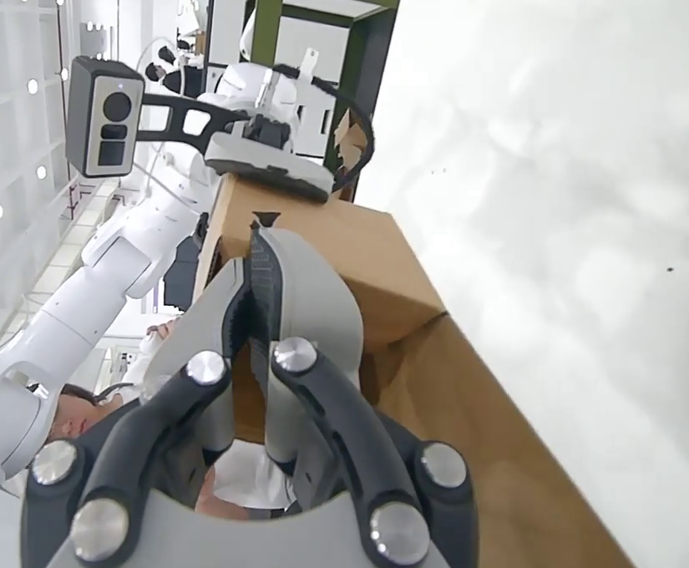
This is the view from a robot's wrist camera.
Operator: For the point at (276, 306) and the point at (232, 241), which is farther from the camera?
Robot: the point at (232, 241)
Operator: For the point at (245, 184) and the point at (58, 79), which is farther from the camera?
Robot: the point at (58, 79)
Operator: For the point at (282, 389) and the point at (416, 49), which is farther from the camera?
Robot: the point at (416, 49)
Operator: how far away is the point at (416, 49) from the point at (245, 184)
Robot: approximately 424 millimetres
